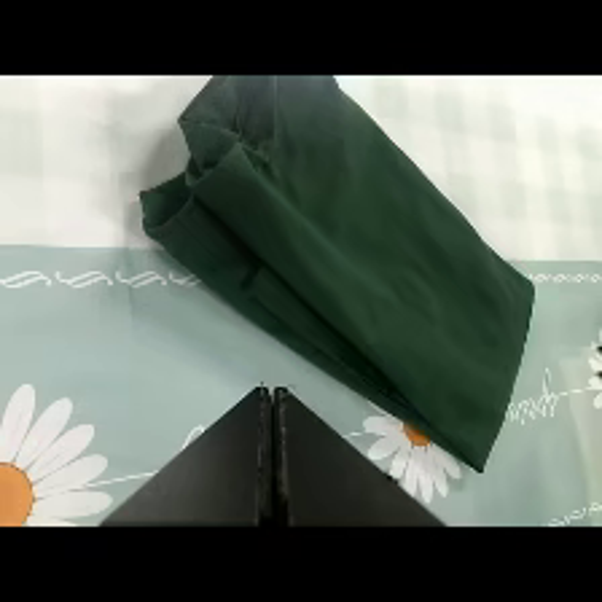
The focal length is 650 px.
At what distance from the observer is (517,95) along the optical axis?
2.150ft

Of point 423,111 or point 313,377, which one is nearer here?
point 313,377

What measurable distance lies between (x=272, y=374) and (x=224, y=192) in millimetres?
124

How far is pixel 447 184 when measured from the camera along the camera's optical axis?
0.569 m

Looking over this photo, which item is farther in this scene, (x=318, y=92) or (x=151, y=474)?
(x=318, y=92)

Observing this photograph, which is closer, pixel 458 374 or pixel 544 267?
pixel 458 374

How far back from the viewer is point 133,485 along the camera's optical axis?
1.192 ft

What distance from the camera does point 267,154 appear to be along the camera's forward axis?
0.440 meters

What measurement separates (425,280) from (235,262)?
0.591 ft

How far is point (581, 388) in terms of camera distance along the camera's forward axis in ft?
2.104

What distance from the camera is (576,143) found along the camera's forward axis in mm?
711

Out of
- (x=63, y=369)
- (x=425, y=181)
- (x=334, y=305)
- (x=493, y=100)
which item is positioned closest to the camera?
(x=63, y=369)

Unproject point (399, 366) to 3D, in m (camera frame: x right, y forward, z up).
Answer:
(0.088, 0.478, -0.041)

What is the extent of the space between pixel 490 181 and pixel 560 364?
190 mm

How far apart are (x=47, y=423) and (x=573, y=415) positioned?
499mm

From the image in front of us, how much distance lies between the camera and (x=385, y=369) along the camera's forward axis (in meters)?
0.467

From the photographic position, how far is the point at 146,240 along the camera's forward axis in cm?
39.2

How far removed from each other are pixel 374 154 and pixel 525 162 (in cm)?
22.6

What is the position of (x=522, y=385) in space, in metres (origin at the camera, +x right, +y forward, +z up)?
(0.220, 0.587, -0.068)

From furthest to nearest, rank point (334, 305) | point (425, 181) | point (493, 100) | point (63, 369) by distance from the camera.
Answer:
1. point (493, 100)
2. point (425, 181)
3. point (334, 305)
4. point (63, 369)

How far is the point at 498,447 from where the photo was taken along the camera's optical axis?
55.3 centimetres

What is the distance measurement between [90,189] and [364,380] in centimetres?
23.0

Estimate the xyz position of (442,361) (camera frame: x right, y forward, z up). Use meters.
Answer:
(0.128, 0.512, -0.040)
